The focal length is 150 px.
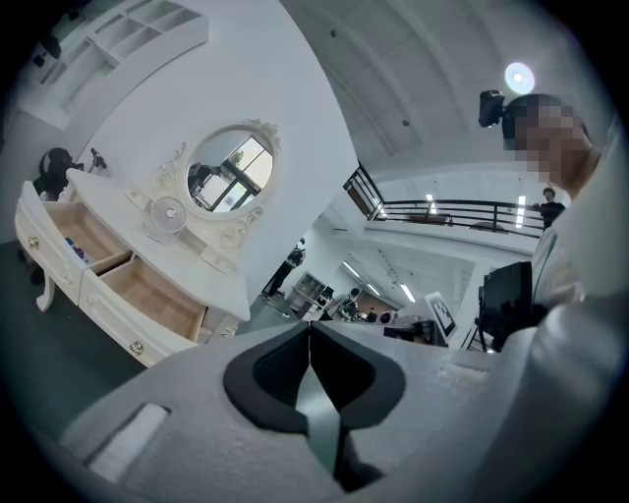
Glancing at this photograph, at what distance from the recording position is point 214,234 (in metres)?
0.748

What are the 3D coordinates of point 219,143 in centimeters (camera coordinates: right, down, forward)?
(-56.0, -63.8, 69.4)

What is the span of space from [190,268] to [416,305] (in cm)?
70.7

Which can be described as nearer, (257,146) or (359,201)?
(257,146)

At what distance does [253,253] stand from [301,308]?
374.0 cm

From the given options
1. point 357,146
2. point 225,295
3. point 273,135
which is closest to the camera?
point 225,295

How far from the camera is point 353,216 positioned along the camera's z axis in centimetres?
310.3

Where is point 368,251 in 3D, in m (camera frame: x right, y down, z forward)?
(1.662, 0.071, 4.317)

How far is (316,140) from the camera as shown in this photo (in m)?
0.921

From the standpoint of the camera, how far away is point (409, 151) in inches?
134.21

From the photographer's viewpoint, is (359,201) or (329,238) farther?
(329,238)

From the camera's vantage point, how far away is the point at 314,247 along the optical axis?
4.216 m

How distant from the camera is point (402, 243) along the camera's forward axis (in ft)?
7.801

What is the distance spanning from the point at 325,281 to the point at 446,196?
14.519 ft

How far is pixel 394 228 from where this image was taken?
261.7cm

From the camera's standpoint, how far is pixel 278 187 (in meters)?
0.882

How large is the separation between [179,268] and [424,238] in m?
2.893
